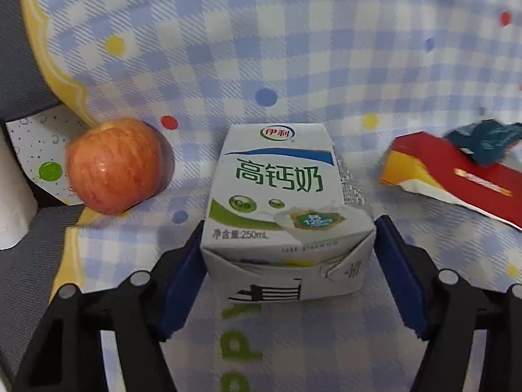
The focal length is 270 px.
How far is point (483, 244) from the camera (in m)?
0.139
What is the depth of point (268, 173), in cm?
13.6
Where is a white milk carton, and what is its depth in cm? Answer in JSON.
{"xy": [283, 236], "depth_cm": 10.1}
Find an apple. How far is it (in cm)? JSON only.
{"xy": [113, 163], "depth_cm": 15.0}
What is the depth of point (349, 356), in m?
0.103
